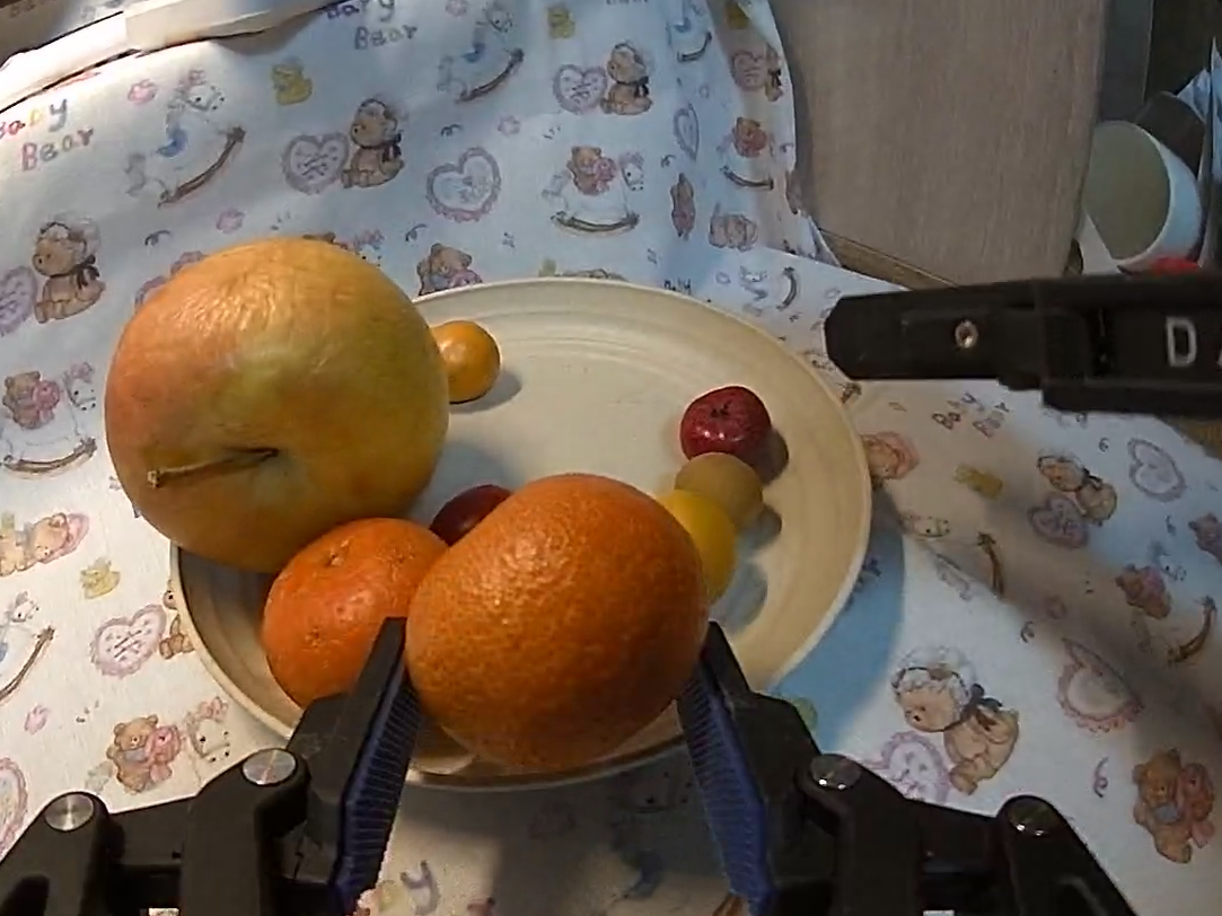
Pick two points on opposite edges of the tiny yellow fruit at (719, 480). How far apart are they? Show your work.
Real size ≈ 2.3 cm
Opposite edges: (689, 460), (760, 509)
Size in the image = √((760 − 689)² + (509 − 460)²) = 86 px
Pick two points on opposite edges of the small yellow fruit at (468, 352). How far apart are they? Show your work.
Real size ≈ 2.7 cm
Opposite edges: (461, 320), (479, 397)
Size in the image = √((479 − 461)² + (397 − 320)²) = 79 px
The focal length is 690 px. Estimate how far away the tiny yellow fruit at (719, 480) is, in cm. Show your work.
Depth = focal length × real size / size in the image = 690 × 2.3 / 86 = 18.5 cm
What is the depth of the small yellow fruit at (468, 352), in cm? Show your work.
Depth = focal length × real size / size in the image = 690 × 2.7 / 79 = 23.6 cm
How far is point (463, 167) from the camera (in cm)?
28.6
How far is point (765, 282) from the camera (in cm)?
36.5
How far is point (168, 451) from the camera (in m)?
0.135
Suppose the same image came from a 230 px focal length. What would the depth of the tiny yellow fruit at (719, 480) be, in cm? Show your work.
Depth = focal length × real size / size in the image = 230 × 2.3 / 86 = 6.2 cm
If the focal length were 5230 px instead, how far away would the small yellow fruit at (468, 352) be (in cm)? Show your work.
Depth = focal length × real size / size in the image = 5230 × 2.7 / 79 = 178.7 cm
